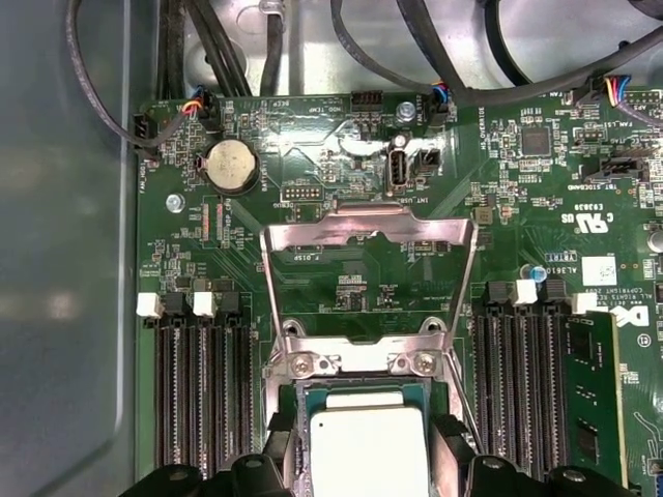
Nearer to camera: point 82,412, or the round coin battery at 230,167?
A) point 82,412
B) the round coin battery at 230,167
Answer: A) point 82,412
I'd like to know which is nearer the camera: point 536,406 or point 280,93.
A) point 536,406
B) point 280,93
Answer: A) point 536,406
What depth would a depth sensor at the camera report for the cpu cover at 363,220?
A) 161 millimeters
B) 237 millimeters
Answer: A) 161 millimeters
